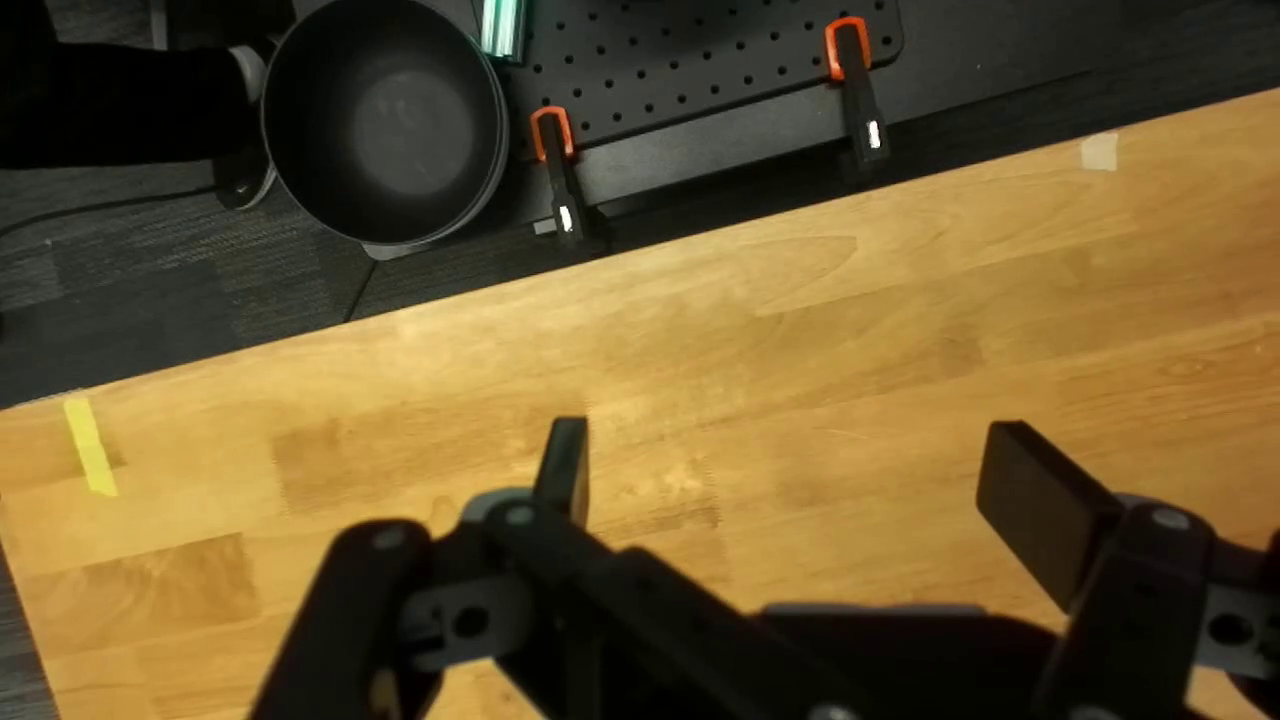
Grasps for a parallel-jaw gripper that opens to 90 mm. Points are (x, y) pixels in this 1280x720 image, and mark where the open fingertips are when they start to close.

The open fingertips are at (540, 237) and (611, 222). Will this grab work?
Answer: Yes

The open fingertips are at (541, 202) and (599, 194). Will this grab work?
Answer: Yes

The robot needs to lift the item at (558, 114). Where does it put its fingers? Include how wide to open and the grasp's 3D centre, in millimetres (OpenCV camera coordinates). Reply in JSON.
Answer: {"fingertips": [[545, 194], [585, 179]], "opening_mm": 33, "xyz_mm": [-61, -139, 576]}

